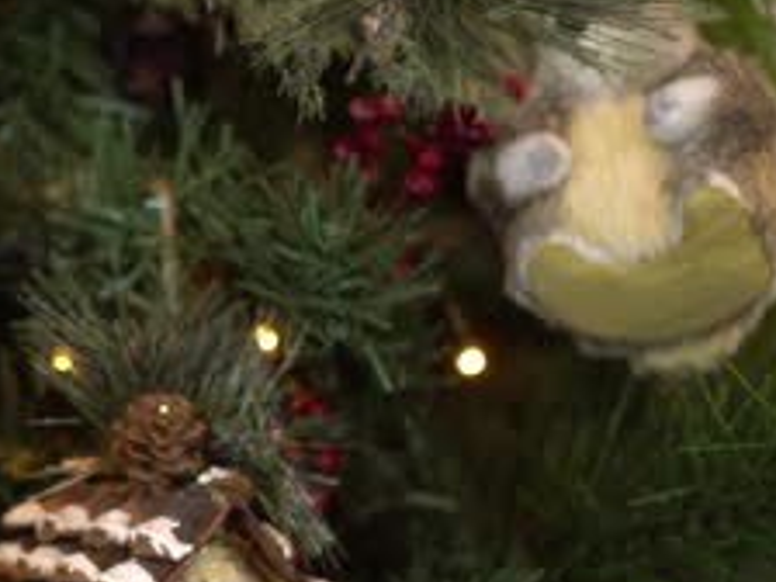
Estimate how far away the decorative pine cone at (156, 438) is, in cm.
67.6
